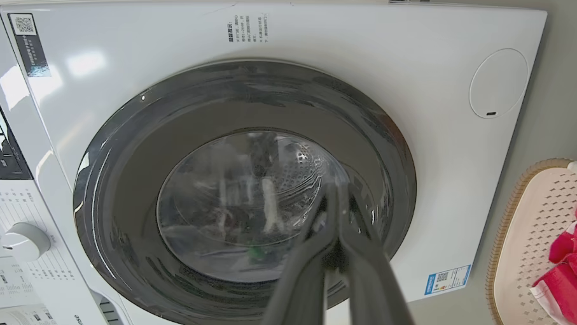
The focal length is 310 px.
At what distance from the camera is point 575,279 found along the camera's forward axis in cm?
37.2

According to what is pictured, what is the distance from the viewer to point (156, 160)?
0.413 metres

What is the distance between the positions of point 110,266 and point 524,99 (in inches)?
27.40

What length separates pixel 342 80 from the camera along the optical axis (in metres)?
0.424

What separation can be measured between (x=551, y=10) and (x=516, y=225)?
33.5cm

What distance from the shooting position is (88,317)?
0.562 meters

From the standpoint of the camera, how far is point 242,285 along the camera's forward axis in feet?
1.883

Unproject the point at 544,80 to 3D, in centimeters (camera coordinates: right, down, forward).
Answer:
(41.0, -13.3, 44.7)

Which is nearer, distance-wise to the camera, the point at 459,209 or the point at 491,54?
the point at 491,54

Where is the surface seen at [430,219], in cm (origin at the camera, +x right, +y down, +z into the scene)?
(26.6, 10.8, 56.1)

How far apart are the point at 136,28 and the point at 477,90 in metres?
0.468

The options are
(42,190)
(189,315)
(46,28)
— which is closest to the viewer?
(46,28)

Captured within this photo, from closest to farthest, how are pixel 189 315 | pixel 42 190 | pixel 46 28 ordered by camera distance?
pixel 46 28 → pixel 42 190 → pixel 189 315

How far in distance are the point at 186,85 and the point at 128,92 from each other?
83 millimetres

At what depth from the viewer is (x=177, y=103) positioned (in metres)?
0.383

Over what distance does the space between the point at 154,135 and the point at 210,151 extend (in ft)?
0.290

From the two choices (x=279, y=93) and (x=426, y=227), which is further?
(x=426, y=227)

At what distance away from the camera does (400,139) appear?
44.3 cm

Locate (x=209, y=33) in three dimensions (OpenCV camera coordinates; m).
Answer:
(-0.092, -0.153, 0.391)

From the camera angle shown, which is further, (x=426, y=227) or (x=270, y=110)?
(x=426, y=227)

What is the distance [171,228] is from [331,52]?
34.1 centimetres

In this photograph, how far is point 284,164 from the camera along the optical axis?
508 millimetres

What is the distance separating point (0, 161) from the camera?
42.7 centimetres
